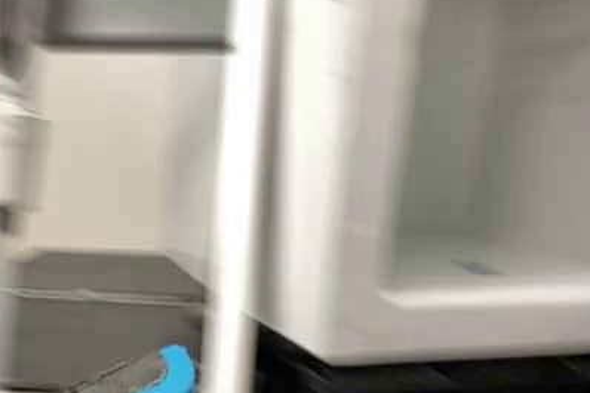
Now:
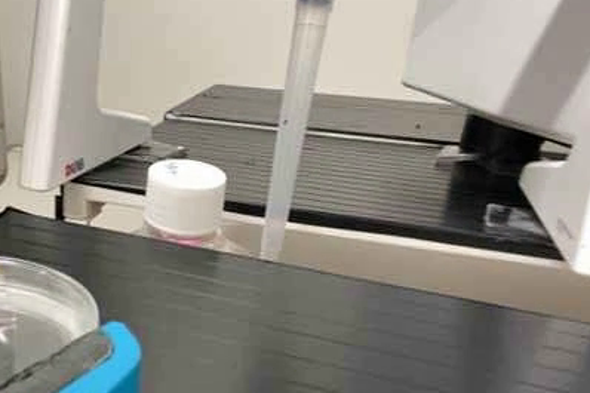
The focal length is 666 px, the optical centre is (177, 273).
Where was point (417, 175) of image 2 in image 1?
[161, 337]
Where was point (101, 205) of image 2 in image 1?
out of view
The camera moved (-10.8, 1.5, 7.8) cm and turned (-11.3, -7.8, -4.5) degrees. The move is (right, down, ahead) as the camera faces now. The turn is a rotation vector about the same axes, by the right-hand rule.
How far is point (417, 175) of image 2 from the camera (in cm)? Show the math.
In image 1: (161, 337)
Lens distortion: small
Corrected for the turn = (161, 337) rotated by (11.3, 7.8, 4.5) degrees = (252, 207)
Parallax in x = 252 - 417 = -165 px
Pixels from centre = 252 - 177 = 75 px
Depth = (focal length · move right - pixels from centre · move ahead) / parallax = (666 · (-10.8) - 75 · 7.8) / (-165) = (-7192.8 - 585) / (-165) = -7777.8 / (-165) = 47.1 cm
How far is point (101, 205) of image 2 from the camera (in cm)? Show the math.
In image 1: out of view, so can't triangulate
Depth ≈ 40.7 cm
